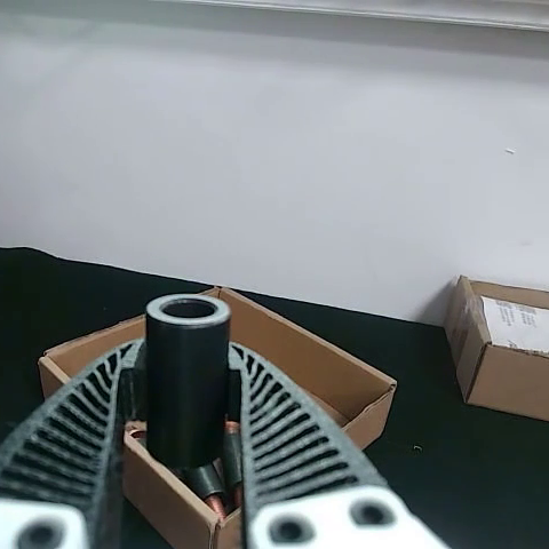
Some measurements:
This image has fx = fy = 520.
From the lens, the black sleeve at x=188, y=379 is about 11 cm away.
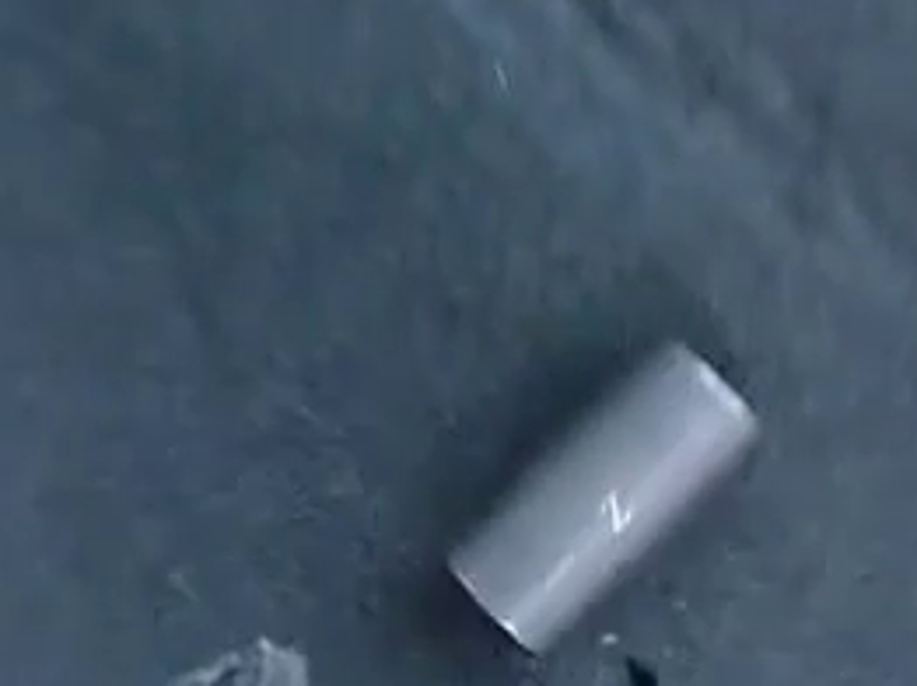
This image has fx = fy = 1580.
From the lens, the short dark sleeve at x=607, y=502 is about 18 cm away.
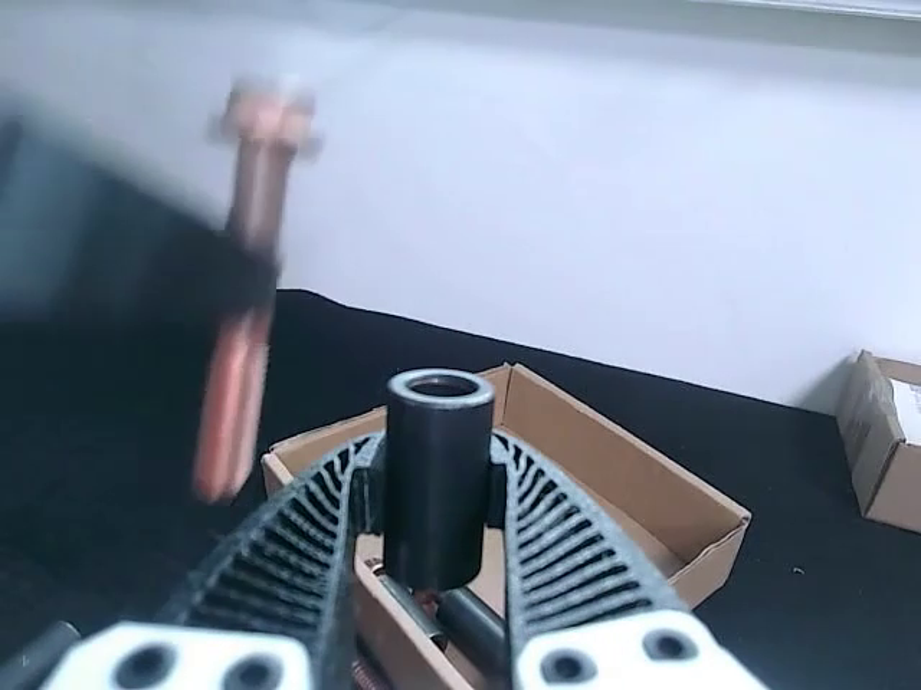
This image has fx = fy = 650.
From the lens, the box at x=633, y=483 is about 34 cm away.
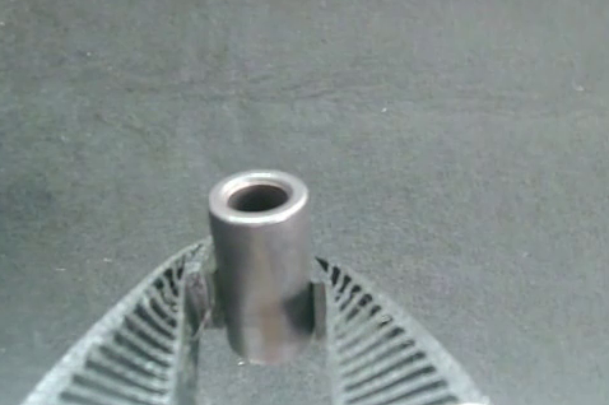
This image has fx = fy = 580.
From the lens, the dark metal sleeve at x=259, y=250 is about 11 cm away.
